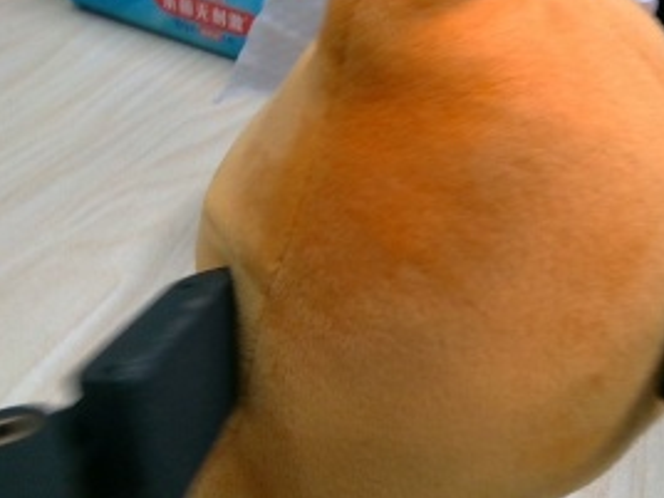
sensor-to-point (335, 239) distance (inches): 3.0
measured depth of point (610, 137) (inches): 2.9
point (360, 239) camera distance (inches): 3.0
